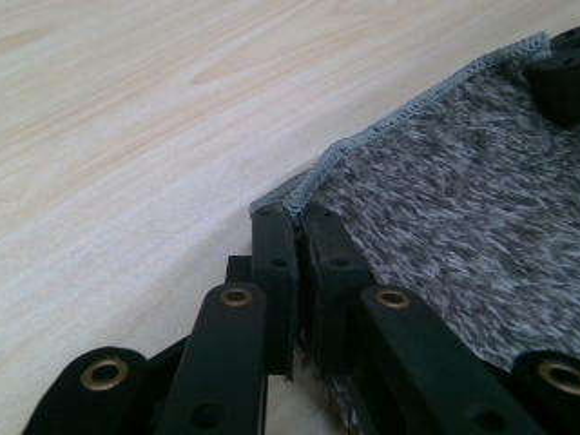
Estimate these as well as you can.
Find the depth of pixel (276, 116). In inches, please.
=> Close to 5.9 in.
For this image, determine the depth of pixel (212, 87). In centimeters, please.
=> I'd say 15.2 cm.
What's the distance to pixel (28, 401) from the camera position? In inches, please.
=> Roughly 4.0 in.
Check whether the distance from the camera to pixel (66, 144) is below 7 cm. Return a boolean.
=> False
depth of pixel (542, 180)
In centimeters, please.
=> 13.3 cm, roughly.
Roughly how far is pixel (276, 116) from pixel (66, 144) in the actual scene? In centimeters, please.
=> About 7.7 cm.
